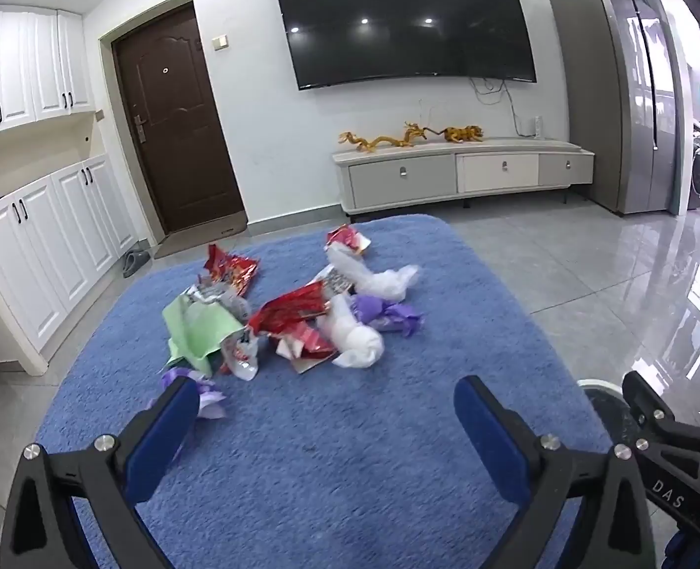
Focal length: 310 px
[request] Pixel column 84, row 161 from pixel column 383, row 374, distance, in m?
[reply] Looks like 2.460 m.
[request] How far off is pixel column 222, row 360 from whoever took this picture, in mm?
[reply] 278 mm from the camera.
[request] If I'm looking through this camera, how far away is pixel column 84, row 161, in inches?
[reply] The camera is 56.2 in from pixel column 84, row 161.
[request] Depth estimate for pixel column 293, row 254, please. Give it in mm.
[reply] Approximately 443 mm.
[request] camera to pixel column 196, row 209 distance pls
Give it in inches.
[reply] Looks like 90.0 in.
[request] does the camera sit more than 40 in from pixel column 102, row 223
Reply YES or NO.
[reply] YES
